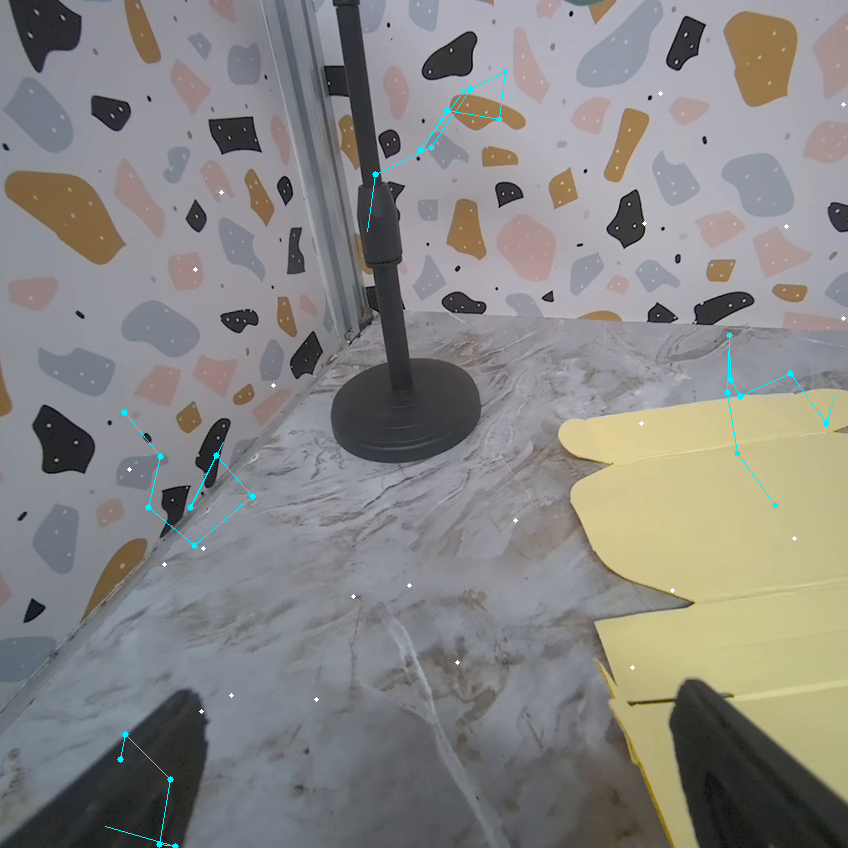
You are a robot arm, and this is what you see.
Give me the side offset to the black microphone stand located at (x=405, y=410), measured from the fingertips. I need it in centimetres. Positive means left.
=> 1.9
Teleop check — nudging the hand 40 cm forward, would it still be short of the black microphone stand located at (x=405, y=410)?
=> No.
